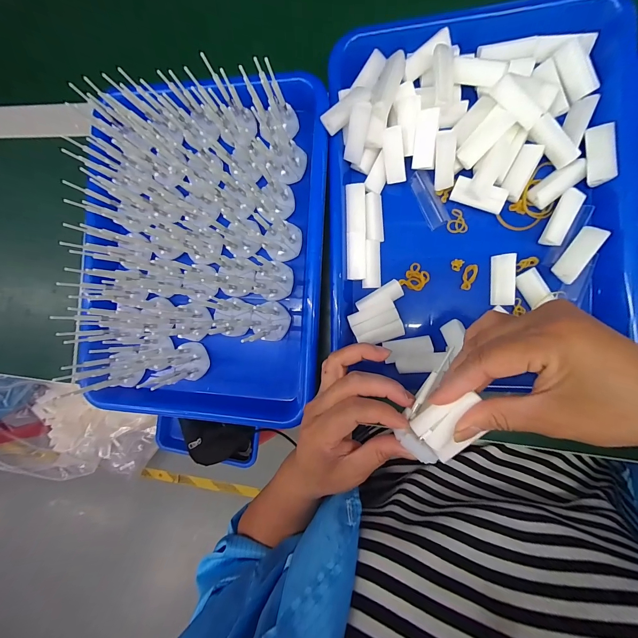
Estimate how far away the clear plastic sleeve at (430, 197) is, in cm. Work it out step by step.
Edge pixels: (414, 171), (441, 226)
Physical span ≈ 5.8 cm
Span in pixels = √((441 − 414)² + (226 − 171)²) = 61 px
Focal length ≈ 300 px
Distance from the camera = focal length × physical span ÷ span in pixels = 300 × 5.8 ÷ 61 = 28.5 cm
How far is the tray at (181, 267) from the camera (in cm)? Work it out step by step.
Edge pixels: (204, 58), (204, 419)
Physical span ≈ 34.6 cm
Span in pixels = 419 − 58 = 361 px
Distance from the camera = focal length × physical span ÷ span in pixels = 300 × 34.6 ÷ 361 = 28.8 cm
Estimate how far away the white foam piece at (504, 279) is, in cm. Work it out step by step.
Edge pixels: (503, 254), (502, 306)
Physical span ≈ 4.8 cm
Span in pixels = √((503 − 502)² + (306 − 254)²) = 52 px
Distance from the camera = focal length × physical span ÷ span in pixels = 300 × 4.8 ÷ 52 = 27.7 cm
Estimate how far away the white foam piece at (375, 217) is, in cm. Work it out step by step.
Edge pixels: (373, 192), (375, 241)
Physical span ≈ 4.7 cm
Span in pixels = √((375 − 373)² + (241 − 192)²) = 49 px
Distance from the camera = focal length × physical span ÷ span in pixels = 300 × 4.7 ÷ 49 = 28.8 cm
